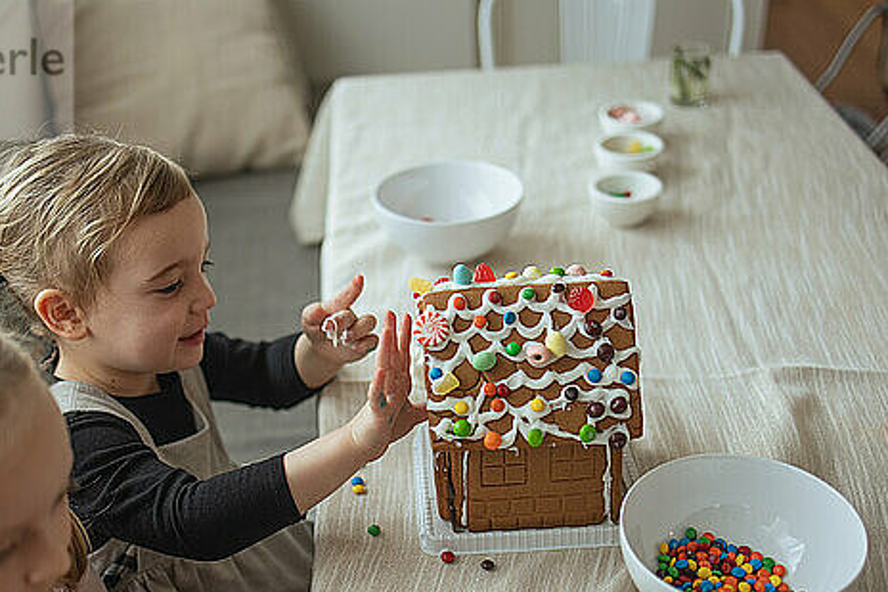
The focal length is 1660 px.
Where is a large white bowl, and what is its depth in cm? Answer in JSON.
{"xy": [745, 522], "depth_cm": 121.8}
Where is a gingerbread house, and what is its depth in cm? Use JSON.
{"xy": [529, 395], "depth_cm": 118.2}
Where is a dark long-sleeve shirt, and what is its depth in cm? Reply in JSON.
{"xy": [173, 491], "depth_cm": 125.4}
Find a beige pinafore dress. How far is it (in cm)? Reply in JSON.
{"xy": [184, 583], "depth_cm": 138.1}
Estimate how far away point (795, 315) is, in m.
1.487
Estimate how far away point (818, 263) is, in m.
1.568
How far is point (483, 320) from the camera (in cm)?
118.0
